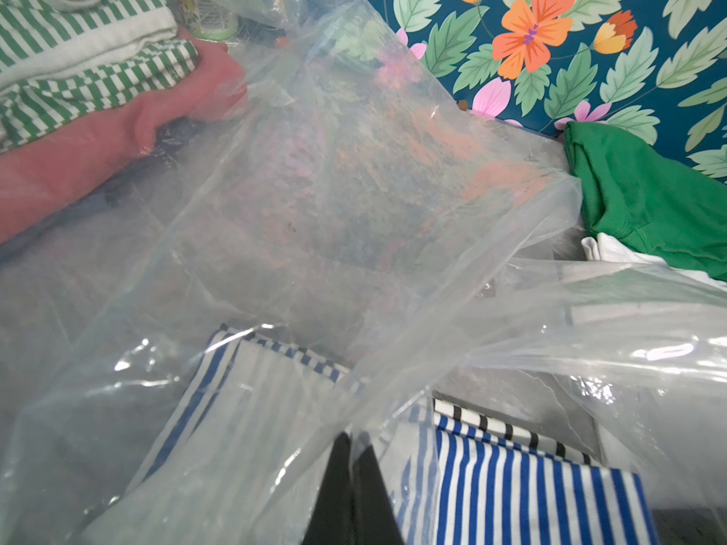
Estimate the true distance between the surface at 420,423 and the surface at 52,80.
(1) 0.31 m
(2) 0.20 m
(1)
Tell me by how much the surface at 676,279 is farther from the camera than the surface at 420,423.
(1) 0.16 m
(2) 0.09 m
(2)
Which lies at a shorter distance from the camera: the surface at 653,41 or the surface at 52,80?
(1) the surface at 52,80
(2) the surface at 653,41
(1)
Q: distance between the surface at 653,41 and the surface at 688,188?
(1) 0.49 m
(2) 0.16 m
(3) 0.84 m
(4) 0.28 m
(2)
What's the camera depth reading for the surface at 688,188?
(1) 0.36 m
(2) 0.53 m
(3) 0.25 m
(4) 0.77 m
(1)
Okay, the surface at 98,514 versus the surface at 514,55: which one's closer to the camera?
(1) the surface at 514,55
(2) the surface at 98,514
(2)
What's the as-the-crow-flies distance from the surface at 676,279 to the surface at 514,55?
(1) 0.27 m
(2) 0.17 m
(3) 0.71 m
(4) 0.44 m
(1)
